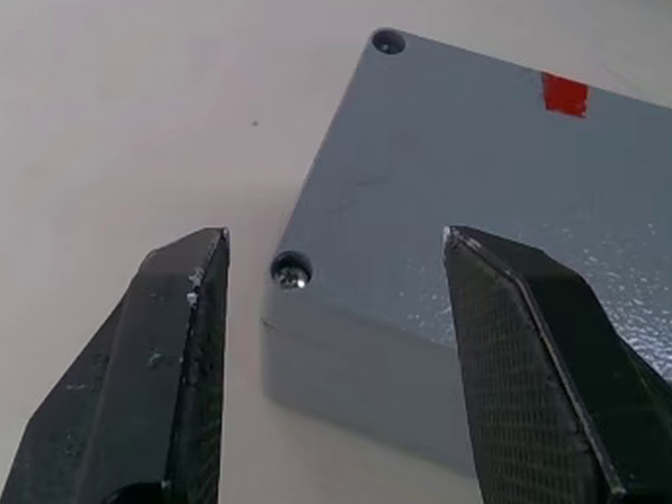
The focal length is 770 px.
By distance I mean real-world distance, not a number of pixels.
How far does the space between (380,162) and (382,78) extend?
23mm

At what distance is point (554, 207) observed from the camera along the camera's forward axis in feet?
0.514

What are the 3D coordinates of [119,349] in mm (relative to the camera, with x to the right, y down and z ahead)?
(-20, 9, 69)

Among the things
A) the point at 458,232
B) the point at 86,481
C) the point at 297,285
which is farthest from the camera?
the point at 297,285

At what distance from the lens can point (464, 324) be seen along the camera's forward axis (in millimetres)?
97

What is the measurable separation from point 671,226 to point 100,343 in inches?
4.84

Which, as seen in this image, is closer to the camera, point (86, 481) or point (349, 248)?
point (86, 481)

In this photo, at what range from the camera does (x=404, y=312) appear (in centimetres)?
14.1

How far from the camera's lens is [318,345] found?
0.507 ft

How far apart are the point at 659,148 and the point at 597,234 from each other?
0.028m

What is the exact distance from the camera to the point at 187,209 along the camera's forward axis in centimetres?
20.6

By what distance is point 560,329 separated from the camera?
0.241ft

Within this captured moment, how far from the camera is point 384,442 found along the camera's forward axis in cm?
17.9

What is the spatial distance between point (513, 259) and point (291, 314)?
0.070 metres

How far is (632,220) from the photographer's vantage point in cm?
15.7

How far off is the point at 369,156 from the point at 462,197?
2.1 centimetres

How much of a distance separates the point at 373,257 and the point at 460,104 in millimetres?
45

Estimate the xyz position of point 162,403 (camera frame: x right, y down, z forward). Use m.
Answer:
(-0.015, 0.013, 0.064)

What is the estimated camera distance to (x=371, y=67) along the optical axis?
17.1 cm

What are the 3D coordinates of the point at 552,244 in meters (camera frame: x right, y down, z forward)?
(0.041, -0.002, 0.152)

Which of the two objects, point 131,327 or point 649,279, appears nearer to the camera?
point 131,327

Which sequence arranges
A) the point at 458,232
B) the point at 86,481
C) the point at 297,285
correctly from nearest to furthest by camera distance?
the point at 86,481 < the point at 458,232 < the point at 297,285
